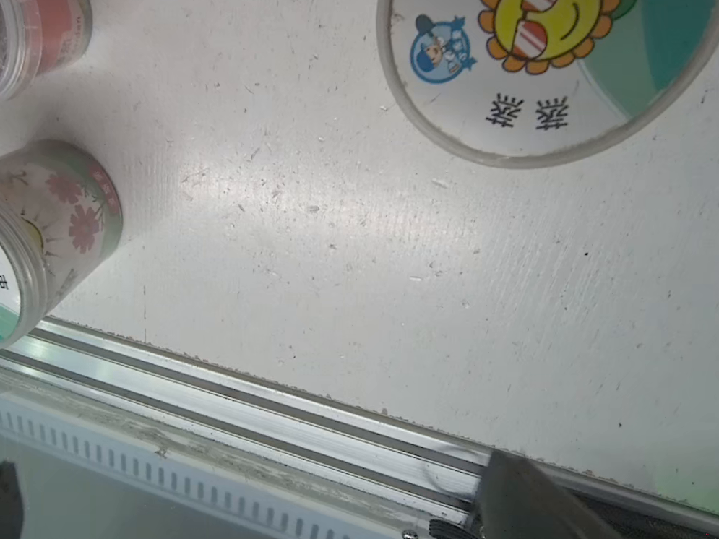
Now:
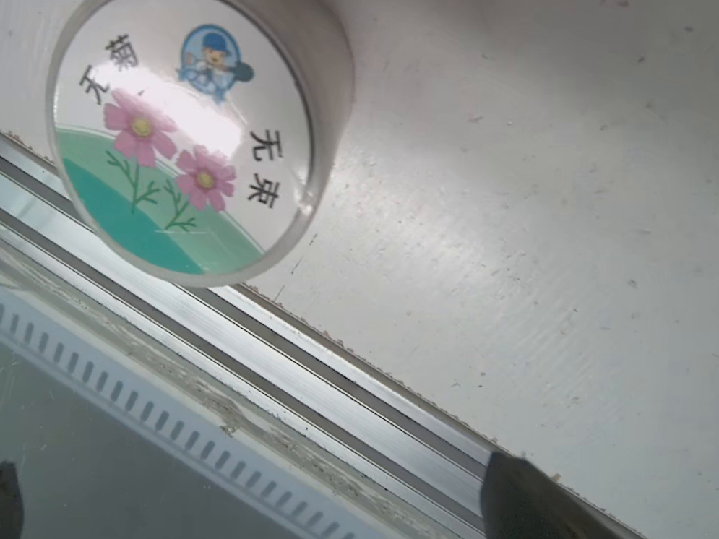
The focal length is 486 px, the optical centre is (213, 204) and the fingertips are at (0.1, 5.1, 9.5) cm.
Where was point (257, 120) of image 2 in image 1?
out of view
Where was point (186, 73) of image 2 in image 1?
out of view
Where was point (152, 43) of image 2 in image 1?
out of view
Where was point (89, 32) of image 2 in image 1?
out of view
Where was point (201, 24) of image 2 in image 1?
out of view
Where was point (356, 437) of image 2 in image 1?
[244, 427]
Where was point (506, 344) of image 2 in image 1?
[291, 318]
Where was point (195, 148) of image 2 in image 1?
out of view
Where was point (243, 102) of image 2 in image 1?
out of view
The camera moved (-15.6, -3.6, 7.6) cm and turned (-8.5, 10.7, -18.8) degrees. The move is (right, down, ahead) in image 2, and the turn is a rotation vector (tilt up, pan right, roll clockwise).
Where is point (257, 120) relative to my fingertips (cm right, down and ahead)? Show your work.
Match in image 1: out of view, so can't triangulate
Estimated depth: about 12.5 cm
Right of the camera: about 1.1 cm
Down from the camera: about -2.0 cm
From the fingertips = (right, down, depth) - fingertips = (1.1, -2.0, 12.5) - (0.1, 5.1, 9.5) = (1.0, -7.1, 3.0) cm
Between the fingers? no
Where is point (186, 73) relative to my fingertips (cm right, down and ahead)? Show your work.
Match in image 1: out of view, so can't triangulate
Estimated depth: about 12.6 cm
Right of the camera: about -0.7 cm
Down from the camera: about -3.2 cm
From the fingertips = (right, down, depth) - fingertips = (-0.7, -3.2, 12.6) - (0.1, 5.1, 9.5) = (-0.8, -8.3, 3.1) cm
Between the fingers? no
